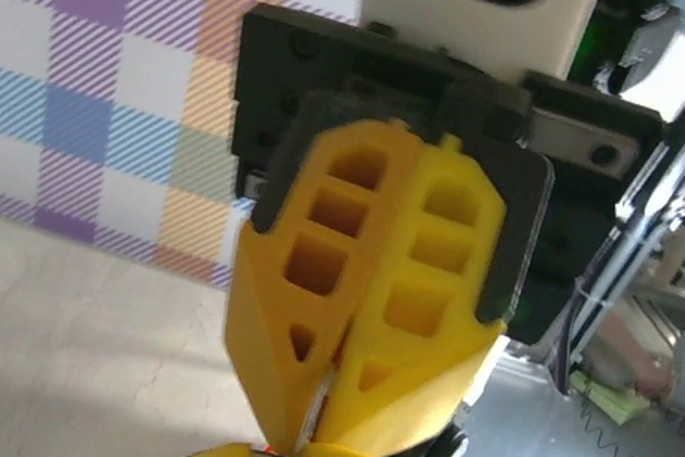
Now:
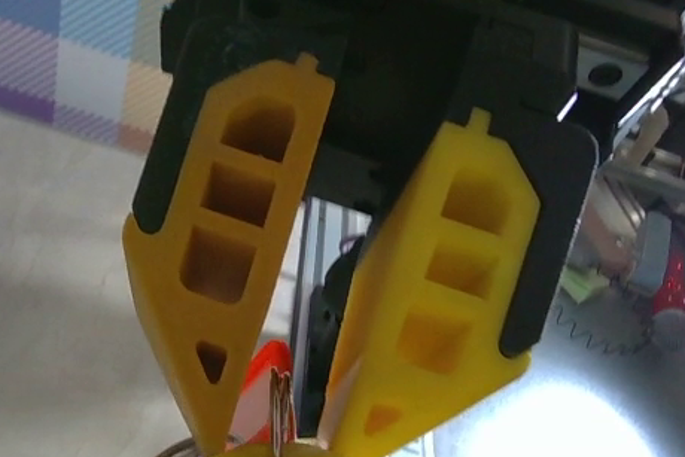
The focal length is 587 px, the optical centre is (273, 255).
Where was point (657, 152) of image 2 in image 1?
out of view
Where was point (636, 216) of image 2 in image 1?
[672, 337]
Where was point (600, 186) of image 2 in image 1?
[630, 305]
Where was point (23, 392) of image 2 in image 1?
out of view
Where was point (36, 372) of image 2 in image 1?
out of view
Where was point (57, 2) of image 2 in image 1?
[105, 136]
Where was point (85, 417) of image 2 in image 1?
out of view
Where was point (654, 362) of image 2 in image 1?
out of view
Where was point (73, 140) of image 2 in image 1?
[112, 259]
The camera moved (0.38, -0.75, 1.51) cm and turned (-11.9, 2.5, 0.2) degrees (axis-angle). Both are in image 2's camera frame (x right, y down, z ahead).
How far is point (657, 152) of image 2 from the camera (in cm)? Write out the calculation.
Match in image 1: out of view, so can't triangulate
Depth: about 116.9 cm
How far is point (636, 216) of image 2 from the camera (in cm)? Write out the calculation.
Match in image 1: (672, 337)
Lens distortion: small
Without the rotation = (672, 337) rotated by (11.9, -2.5, -0.2) degrees = (633, 213)
Parallax in x = 633 - 636 = -3 px, too small to triangulate
Depth: about 99.3 cm
